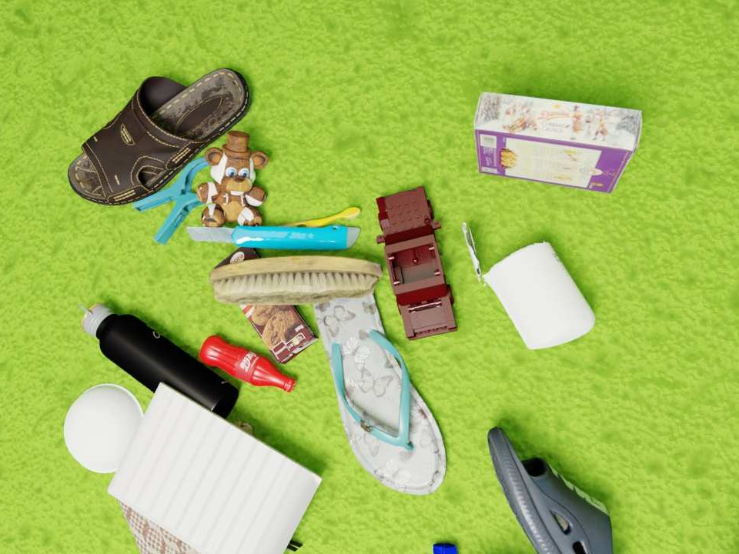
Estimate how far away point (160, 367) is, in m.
0.825
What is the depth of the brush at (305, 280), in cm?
79.1
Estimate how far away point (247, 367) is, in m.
0.813
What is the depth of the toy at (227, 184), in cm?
85.1
